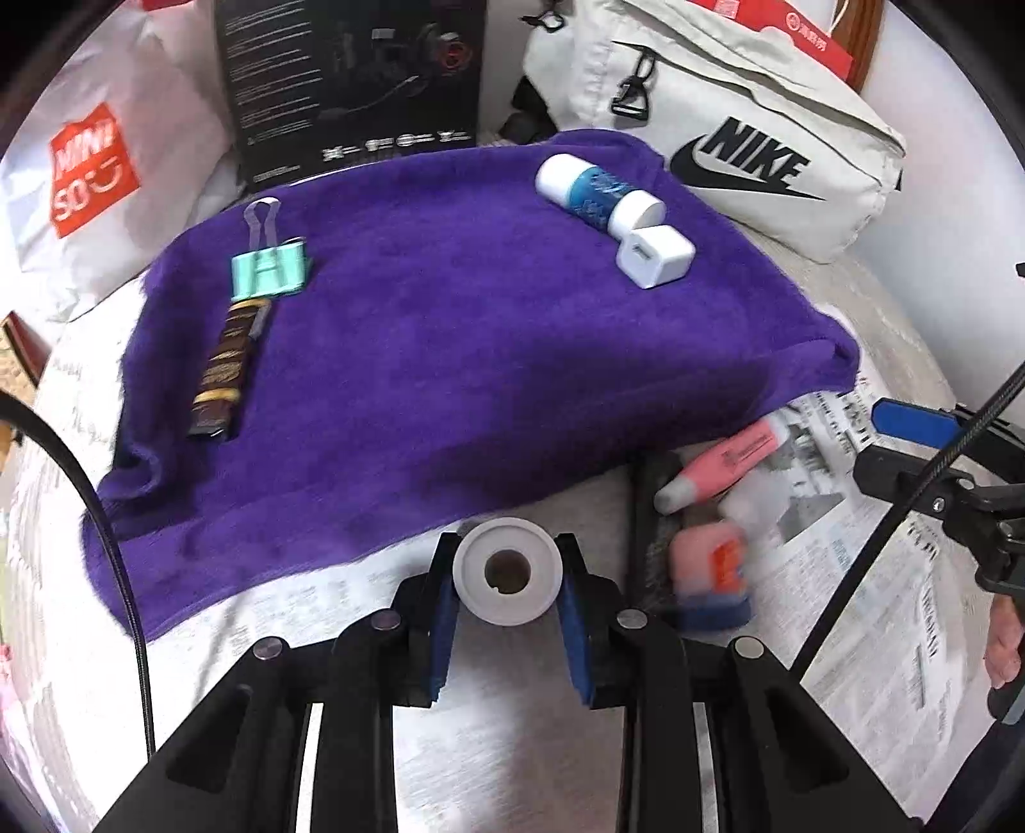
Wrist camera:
Operator: Which way could the green binder clip slide in the image and risk hitting the white spool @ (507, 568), left or right? Return JSON.
Robot: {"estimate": "right"}
Operator: Someone told to hand over the right one of the white spool and the green binder clip, as seen in this photo, gives the white spool. Was that wrong? Return JSON.
Robot: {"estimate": "no"}
Operator: Suppose we store range-from-camera for the green binder clip and the white spool. Which gets the minimum of the two ranges, the green binder clip or the white spool? Return JSON.
Robot: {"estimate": "the white spool"}
Operator: With two side-by-side cameras at this spot, which would have the smaller pixel offset between views: the green binder clip or the white spool? Return JSON.
Robot: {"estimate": "the green binder clip"}
